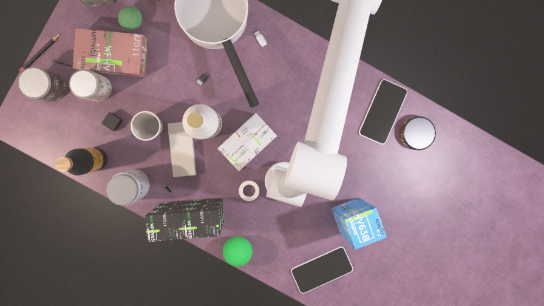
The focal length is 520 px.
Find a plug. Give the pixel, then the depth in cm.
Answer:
[260, 39], 130.8 cm

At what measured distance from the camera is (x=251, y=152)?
49.61 inches

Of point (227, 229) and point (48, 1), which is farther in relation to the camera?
point (48, 1)

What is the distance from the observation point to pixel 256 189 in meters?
1.311

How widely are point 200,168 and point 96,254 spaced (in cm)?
91.4

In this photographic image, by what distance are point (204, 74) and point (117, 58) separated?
0.691 ft

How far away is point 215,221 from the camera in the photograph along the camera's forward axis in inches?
43.63

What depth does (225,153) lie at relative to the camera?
1257 mm

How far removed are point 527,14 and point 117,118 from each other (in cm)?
164.5

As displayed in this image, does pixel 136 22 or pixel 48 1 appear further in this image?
pixel 48 1

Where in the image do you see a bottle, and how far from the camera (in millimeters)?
(202, 122), 1026 millimeters

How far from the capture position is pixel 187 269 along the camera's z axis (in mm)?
2026

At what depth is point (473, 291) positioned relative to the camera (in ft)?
4.477

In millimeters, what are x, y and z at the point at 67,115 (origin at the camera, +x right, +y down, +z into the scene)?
(-507, -94, 1303)

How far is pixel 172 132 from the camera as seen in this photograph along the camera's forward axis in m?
1.292

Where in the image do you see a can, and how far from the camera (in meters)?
[417, 133], 1.308 meters

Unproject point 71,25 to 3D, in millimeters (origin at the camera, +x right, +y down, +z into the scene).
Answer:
(-494, -314, 1296)

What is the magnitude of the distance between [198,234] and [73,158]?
0.309 metres

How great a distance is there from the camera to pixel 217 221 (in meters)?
1.108

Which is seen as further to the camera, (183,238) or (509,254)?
(509,254)
